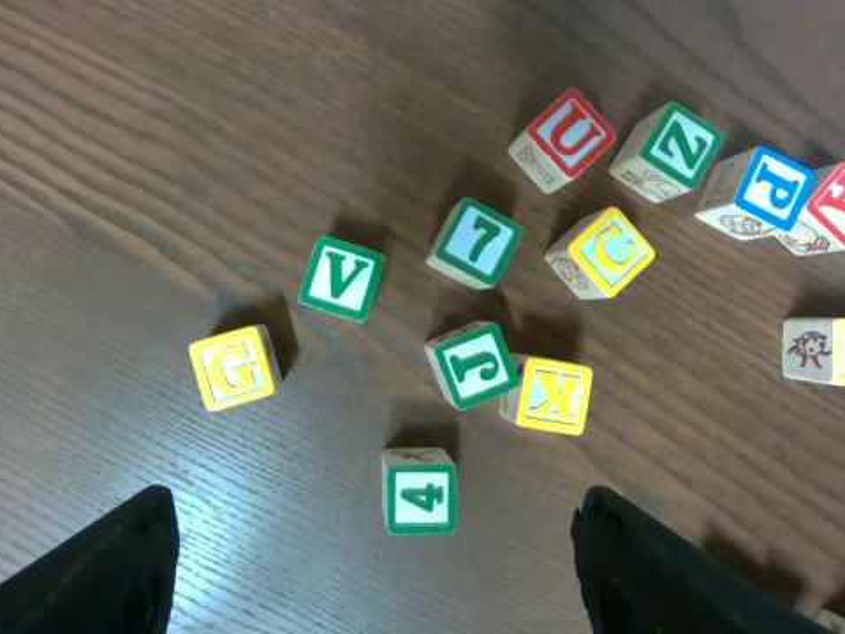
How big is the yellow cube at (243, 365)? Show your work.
Real size ≈ 3.3 cm
Opposite edges: (197, 379), (273, 357)
Size in pixels = √((273 - 197)² + (379 - 357)²) = 79 px
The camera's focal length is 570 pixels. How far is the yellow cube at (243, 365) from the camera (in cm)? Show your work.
Depth = focal length × real size / size in pixels = 570 × 3.3 / 79 = 23.8 cm
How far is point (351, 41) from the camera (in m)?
0.273
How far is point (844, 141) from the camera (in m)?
0.285
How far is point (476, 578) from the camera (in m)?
0.277
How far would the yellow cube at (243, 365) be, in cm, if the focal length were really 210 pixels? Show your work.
Depth = focal length × real size / size in pixels = 210 × 3.3 / 79 = 8.8 cm
